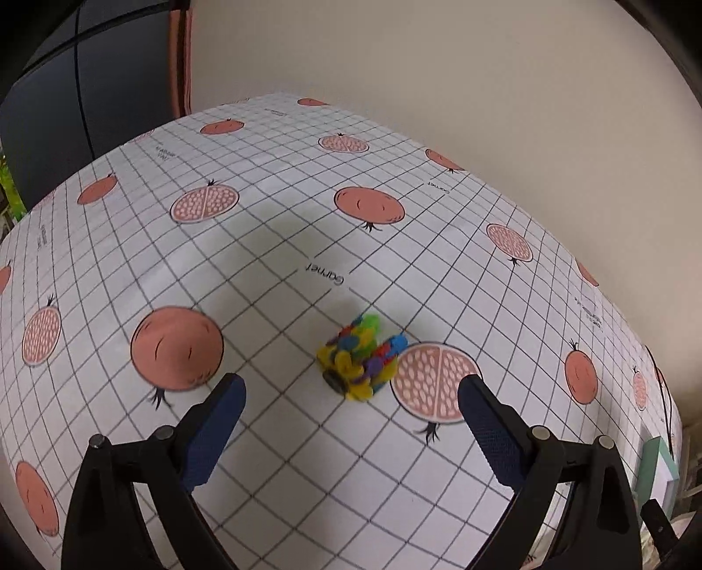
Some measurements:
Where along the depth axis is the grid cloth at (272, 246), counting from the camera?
around 0.207 meters
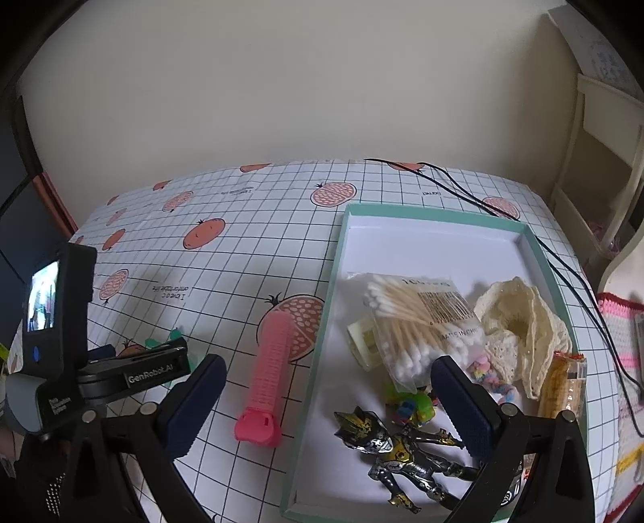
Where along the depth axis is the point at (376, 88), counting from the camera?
around 0.327 meters
